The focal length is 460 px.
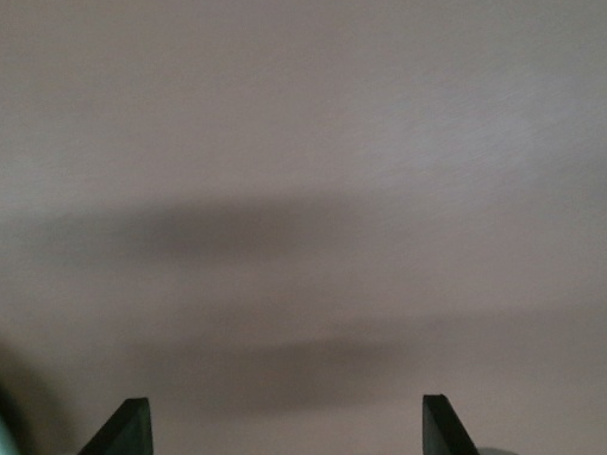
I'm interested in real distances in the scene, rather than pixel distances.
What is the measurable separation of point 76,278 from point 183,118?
0.100m

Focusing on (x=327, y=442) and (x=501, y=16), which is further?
(x=327, y=442)

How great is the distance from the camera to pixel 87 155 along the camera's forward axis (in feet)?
0.769

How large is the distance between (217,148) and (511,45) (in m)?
0.149

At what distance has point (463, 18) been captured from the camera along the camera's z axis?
21.5 cm

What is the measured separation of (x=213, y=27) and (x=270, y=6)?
2.9cm

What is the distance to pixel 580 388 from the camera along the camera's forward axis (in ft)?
0.747

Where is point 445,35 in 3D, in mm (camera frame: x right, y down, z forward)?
(67, -91, 217)

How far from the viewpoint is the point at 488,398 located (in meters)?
0.232

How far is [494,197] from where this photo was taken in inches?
8.74

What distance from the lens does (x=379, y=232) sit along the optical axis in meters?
0.228

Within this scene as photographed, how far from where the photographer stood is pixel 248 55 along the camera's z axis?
224mm

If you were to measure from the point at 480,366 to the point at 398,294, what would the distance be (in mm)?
56

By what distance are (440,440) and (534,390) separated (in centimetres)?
13.7

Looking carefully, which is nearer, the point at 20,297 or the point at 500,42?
the point at 500,42

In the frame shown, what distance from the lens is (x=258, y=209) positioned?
23.1 cm

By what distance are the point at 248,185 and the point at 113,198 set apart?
6.9 cm

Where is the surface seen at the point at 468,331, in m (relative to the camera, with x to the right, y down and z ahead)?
(0.083, 0.053, 0.229)

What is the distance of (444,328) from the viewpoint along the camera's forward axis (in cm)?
23.0

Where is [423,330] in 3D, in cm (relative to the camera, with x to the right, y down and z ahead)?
(6.1, 5.2, 23.1)
